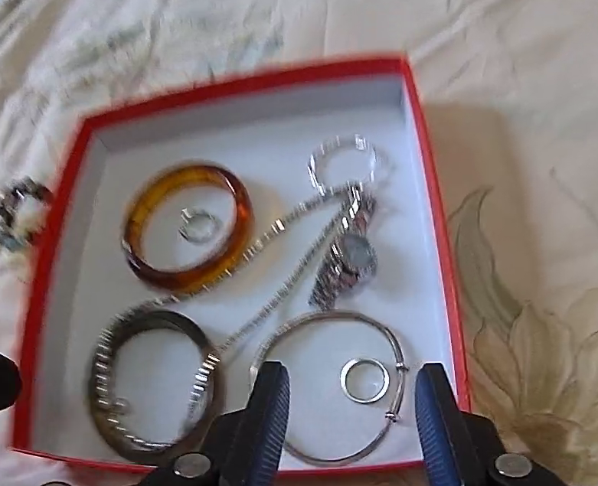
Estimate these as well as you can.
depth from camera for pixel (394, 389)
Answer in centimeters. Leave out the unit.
19.1
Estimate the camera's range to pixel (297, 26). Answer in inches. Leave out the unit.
13.0
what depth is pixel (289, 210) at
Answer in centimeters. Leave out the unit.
24.9
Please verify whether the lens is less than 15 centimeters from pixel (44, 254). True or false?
False
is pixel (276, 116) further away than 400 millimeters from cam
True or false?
False
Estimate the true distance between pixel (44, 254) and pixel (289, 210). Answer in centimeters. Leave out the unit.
13.9
